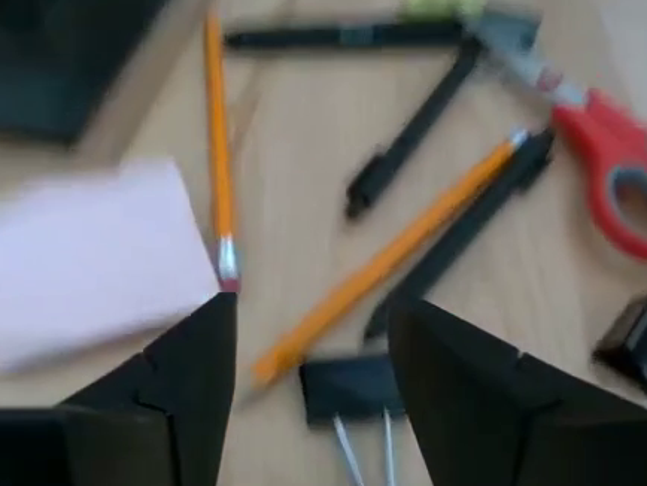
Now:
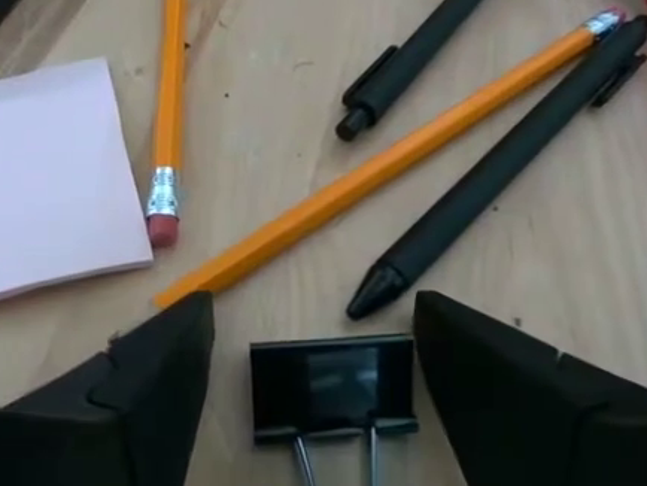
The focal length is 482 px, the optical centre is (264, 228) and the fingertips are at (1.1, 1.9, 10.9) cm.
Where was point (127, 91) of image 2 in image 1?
[191, 179]
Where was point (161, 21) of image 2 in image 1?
[209, 129]
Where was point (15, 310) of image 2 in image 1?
[135, 343]
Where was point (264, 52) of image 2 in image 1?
[286, 153]
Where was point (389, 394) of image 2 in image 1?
[396, 391]
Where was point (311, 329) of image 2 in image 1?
[340, 350]
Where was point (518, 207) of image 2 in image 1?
[472, 267]
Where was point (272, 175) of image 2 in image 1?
[301, 243]
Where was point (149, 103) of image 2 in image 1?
[208, 188]
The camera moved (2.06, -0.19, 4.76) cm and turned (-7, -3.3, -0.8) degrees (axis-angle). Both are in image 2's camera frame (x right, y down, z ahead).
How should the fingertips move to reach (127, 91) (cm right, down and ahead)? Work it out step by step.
Same point in image 1: (191, 179)
Lens distortion: small
Without the rotation = (191, 179) rotated by (7, 3.3, 0.8) degrees = (219, 118)
Shift in x = 219 − 127 = 92 px
Pixels from centre = 219 − 264 = -45 px
Depth = (focal length × move right − pixels from centre × move ahead) / shift = (482 × 2.06 − (-45) × 4.76) / 92 = (992.92 − (-214.2)) / 92 = 1207.12 / 92 = 13.1 cm
Right of the camera = (x − centre x) × depth / focal length = (127 − 264) × 13.1 / 482 = -3.7 cm
Down from the camera = (y − centre y) × depth / focal length = (91 − 228) × 13.1 / 482 = -3.7 cm
Offset = (right, down, depth) − fingertips = (-3.7, -3.7, 13.1) − (1.1, 1.9, 10.9) = (-4.8, -5.6, 2.2) cm
Is that point where the fingertips would close? no
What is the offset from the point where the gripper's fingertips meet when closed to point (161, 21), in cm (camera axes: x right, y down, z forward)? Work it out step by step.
Same point in image 1: (209, 129)
Lens distortion: small
Without the rotation = (209, 129) rotated by (7, 3.3, 0.8) degrees = (237, 66)
Shift in x = 237 − 161 = 76 px
Pixels from centre = 237 − 264 = -27 px
Depth = (focal length × move right − pixels from centre × move ahead) / shift = (482 × 2.06 − (-27) × 4.76) / 76 = (992.92 − (-128.52)) / 76 = 1121.44 / 76 = 14.8 cm
Right of the camera = (x − centre x) × depth / focal length = (161 − 264) × 14.8 / 482 = -3.2 cm
Down from the camera = (y − centre y) × depth / focal length = (21 − 228) × 14.8 / 482 = -6.4 cm
Offset = (right, down, depth) − fingertips = (-3.2, -6.4, 14.8) − (1.1, 1.9, 10.9) = (-4.3, -8.3, 3.9) cm
Is that point where the fingertips would close? no
